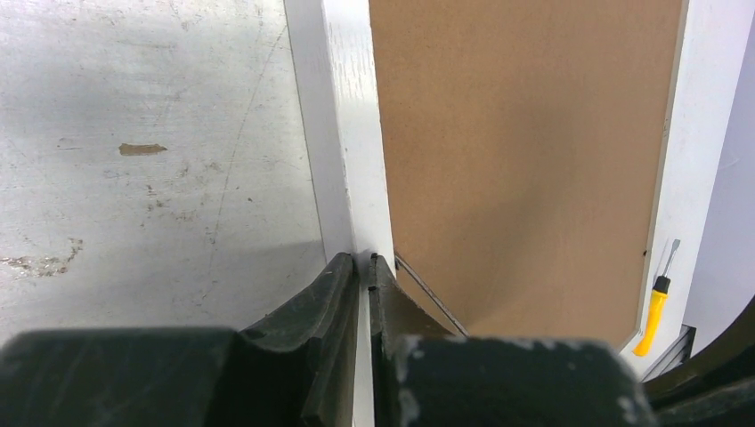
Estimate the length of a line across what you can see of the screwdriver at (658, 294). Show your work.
Physical size ≈ 15.5 cm
Edge pixels: (640, 356), (676, 240)
Size in pixels = √((676 − 640)² + (356 − 240)²) = 121 px
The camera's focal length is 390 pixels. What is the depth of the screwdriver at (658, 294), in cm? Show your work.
Depth = focal length × physical size ÷ size in pixels = 390 × 15.5 ÷ 121 = 50.0 cm
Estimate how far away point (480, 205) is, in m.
0.213
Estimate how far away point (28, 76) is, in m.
0.099
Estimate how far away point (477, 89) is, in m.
0.194
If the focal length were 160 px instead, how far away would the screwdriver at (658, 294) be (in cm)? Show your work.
Depth = focal length × physical size ÷ size in pixels = 160 × 15.5 ÷ 121 = 20.5 cm
